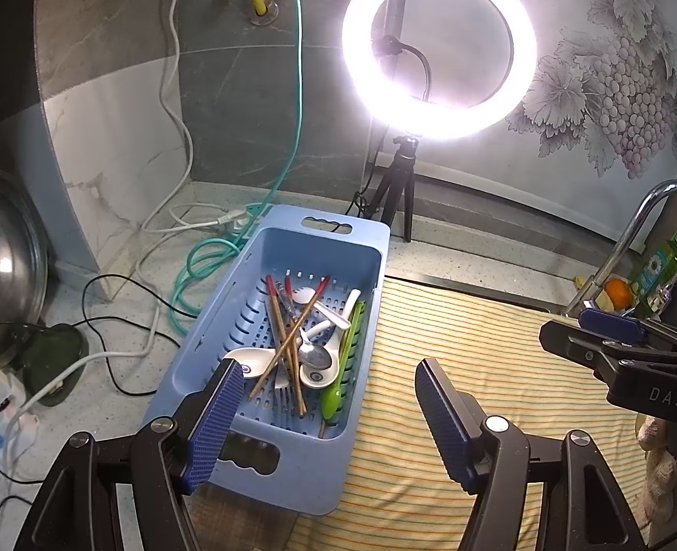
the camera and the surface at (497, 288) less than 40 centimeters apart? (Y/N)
N
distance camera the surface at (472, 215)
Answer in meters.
0.530 meters
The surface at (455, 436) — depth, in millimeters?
74 millimeters
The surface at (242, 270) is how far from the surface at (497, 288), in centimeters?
43.0 centimeters
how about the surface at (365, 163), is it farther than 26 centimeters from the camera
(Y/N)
Y
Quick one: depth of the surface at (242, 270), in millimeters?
370 millimeters
